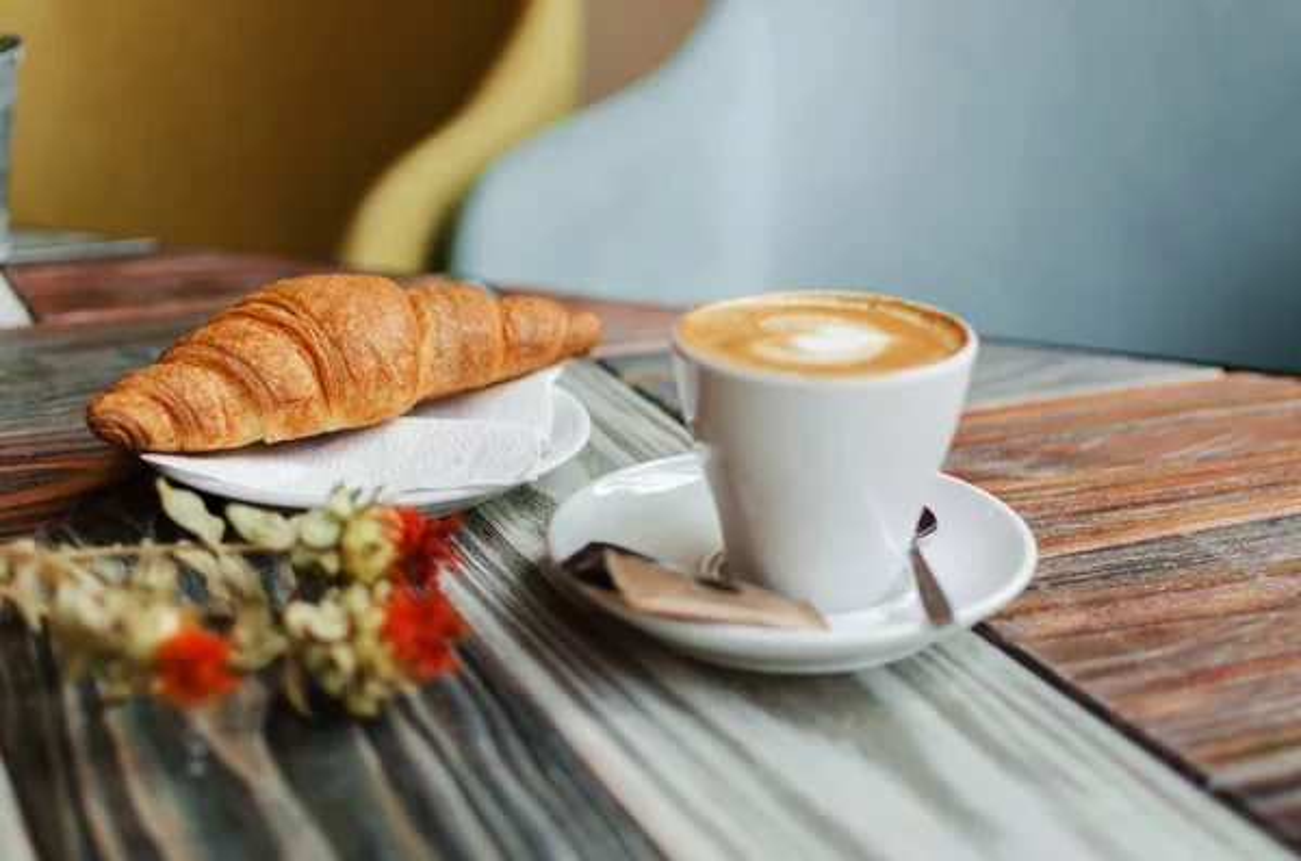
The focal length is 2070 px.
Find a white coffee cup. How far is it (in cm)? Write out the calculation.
Location: (822, 467)
Opposite edges: (707, 478), (946, 452)
Size in the image = √((946 - 707)² + (478 - 452)²) = 240 px
Actual size ≈ 6.7 cm
Depth = focal length · actual size / size in the image = 2070 · 6.7 / 240 = 57.8 cm
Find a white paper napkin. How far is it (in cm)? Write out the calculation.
Location: (404, 450)
Opposite edges: (144, 458), (547, 428)
Size in the image = √((547 - 144)² + (458 - 428)²) = 404 px
Actual size ≈ 13.6 cm
Depth = focal length · actual size / size in the image = 2070 · 13.6 / 404 = 69.7 cm
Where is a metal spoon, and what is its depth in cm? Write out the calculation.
Location: (926, 577)
Opposite edges: (922, 510), (937, 627)
Size in the image = √((937 - 922)² + (627 - 510)²) = 118 px
Actual size ≈ 3.3 cm
Depth = focal length · actual size / size in the image = 2070 · 3.3 / 118 = 57.9 cm
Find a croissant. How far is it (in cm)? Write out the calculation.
Location: (330, 363)
Opposite edges: (87, 410), (595, 315)
Size in the image = √((595 - 87)² + (410 - 315)²) = 517 px
Actual size ≈ 17.8 cm
Depth = focal length · actual size / size in the image = 2070 · 17.8 / 517 = 71.3 cm
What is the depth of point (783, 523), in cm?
58.6
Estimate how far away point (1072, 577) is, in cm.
63.5
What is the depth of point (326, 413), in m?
0.709
